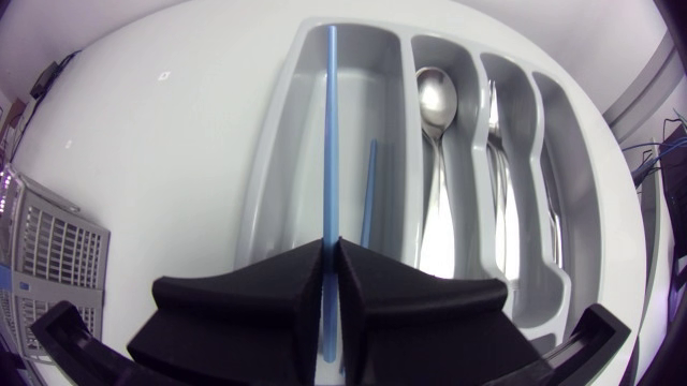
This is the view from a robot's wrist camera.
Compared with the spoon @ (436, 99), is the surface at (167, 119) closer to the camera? no
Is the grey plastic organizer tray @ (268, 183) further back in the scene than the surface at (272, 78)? no
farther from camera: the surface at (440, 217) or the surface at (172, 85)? the surface at (172, 85)
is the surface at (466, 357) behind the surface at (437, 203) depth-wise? no
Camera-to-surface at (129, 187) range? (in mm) 185 mm
